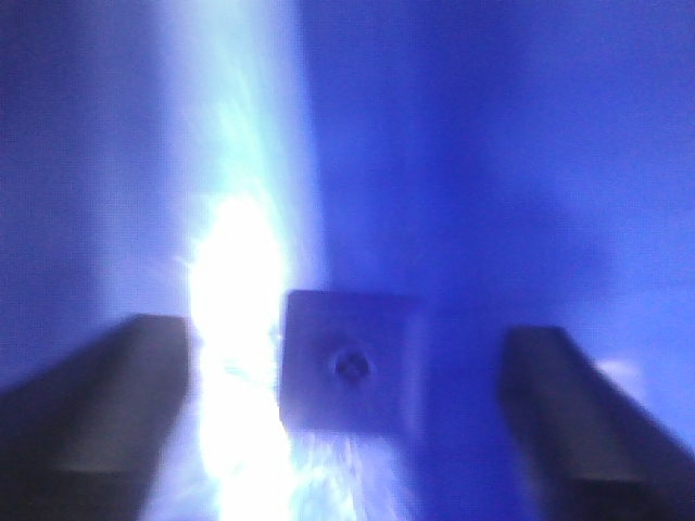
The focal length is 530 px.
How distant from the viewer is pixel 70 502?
0.233 ft

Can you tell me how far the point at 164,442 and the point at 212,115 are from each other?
0.442ft

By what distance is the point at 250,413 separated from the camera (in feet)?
0.60

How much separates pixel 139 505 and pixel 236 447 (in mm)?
101

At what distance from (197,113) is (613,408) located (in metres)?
0.17

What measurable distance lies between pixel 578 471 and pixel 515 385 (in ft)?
0.09

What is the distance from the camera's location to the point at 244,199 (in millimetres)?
196

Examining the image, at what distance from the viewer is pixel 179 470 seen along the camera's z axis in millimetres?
183

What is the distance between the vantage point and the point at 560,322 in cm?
20.8

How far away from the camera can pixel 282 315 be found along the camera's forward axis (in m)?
0.17

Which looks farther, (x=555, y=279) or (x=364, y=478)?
(x=555, y=279)

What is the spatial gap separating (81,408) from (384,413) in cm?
10.3

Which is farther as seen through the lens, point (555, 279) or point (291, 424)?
point (555, 279)

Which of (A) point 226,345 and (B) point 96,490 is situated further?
(A) point 226,345

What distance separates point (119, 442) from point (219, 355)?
10.7cm

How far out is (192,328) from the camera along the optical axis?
0.612 ft

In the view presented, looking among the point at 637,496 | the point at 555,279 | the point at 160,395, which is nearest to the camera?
the point at 637,496

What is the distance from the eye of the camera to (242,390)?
183 millimetres

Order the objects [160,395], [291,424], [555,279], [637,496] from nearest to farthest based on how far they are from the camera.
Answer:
1. [637,496]
2. [160,395]
3. [291,424]
4. [555,279]

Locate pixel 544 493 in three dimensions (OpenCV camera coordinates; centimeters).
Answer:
(3.2, 3.9, 8.3)

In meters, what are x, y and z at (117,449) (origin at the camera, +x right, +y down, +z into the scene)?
(-0.031, 0.030, 0.078)

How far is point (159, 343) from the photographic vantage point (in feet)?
0.33

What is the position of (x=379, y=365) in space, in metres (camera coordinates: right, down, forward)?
(0.013, 0.039, 0.162)
